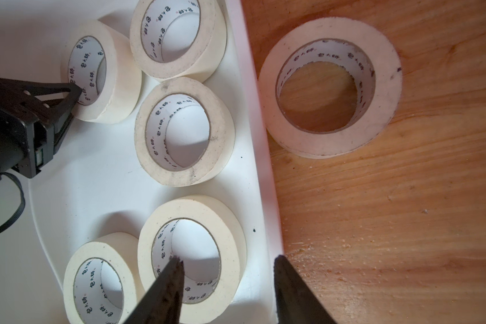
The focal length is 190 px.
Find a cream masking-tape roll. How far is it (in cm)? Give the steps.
Position in the image: (342, 41)
Edge pixels: (319, 18), (343, 153)
Size in pixels = √((343 - 319)² + (153 - 18)²) = 137 px
Physical size ≈ 11.6 cm
Distance from the camera = focal length · physical size / size in pixels = 190 · 11.6 / 137 = 16.1 cm
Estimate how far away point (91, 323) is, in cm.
23.1
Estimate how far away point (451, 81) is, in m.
0.17
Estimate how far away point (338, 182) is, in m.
0.19
